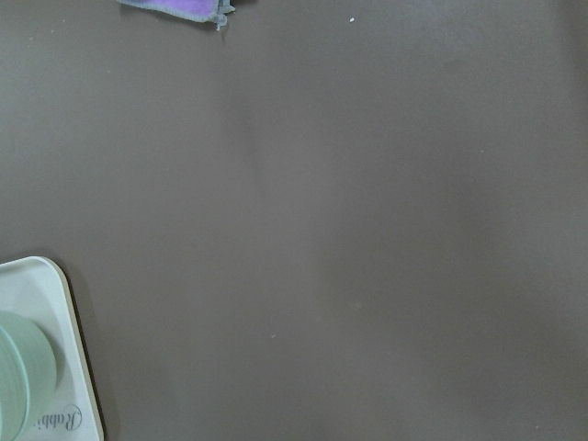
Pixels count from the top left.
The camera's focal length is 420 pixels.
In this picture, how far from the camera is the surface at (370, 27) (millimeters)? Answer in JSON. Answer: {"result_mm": 309}
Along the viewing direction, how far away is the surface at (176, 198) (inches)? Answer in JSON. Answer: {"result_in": 14.8}
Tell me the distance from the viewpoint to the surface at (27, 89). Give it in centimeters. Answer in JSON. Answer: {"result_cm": 42.2}
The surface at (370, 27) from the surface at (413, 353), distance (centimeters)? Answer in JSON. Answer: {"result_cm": 24.3}
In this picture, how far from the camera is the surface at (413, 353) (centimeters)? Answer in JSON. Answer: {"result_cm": 31.9}
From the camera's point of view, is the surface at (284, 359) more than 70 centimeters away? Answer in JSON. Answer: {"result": false}
